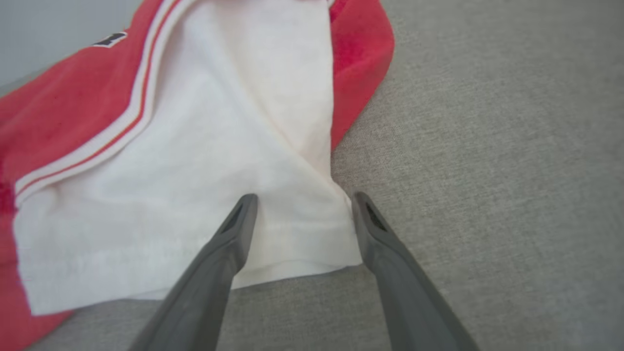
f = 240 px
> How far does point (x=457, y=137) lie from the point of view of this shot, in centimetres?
I'd estimate 11.9 cm.
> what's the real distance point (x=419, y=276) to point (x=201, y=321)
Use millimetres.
Roughly 60 mm.
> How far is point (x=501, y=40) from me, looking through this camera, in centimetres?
I'd say 14.2 cm.
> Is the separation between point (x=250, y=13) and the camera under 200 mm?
yes
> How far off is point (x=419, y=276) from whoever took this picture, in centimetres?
6.8 cm or so.
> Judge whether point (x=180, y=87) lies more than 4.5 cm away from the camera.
yes
